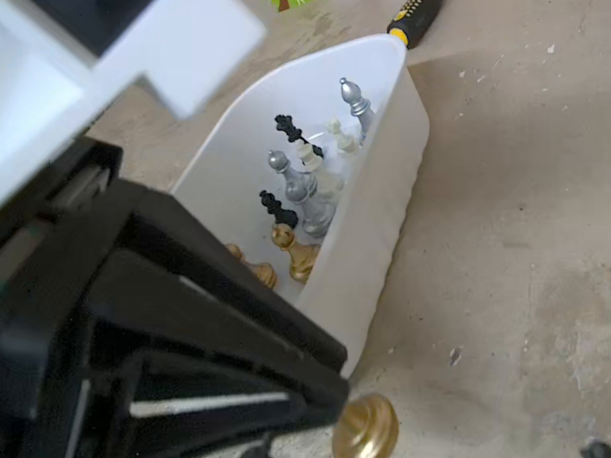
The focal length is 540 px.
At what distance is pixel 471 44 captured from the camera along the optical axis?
1.381ft

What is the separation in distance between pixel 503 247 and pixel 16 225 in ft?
0.714

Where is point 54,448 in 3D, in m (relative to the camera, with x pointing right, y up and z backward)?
(-0.057, -0.048, -0.155)

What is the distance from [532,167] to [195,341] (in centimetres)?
22.8

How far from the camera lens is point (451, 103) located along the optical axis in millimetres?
388

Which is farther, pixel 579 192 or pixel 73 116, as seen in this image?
pixel 579 192

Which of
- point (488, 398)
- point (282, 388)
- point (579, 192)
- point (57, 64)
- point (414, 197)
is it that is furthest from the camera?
point (414, 197)

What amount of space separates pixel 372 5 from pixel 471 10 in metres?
0.157

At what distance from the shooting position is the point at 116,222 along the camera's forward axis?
16.4 cm

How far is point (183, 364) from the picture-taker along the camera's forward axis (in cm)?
15.3

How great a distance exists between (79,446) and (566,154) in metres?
0.261

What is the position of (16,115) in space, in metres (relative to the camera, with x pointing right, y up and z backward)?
(-0.065, 0.026, -0.143)

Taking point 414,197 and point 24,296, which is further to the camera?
point 414,197

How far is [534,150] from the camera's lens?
0.308 meters

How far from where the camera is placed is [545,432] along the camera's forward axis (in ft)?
0.712

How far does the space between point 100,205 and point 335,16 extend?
0.516 metres

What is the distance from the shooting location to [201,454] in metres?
0.174

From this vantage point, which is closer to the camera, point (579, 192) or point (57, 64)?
point (57, 64)

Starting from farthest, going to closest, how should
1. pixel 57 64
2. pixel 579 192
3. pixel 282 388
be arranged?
pixel 579 192
pixel 282 388
pixel 57 64

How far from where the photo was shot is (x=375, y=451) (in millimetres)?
190

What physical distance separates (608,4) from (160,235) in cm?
34.8

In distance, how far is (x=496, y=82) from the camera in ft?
1.215

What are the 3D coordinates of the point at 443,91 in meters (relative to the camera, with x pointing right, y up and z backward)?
(0.108, 0.100, -0.403)
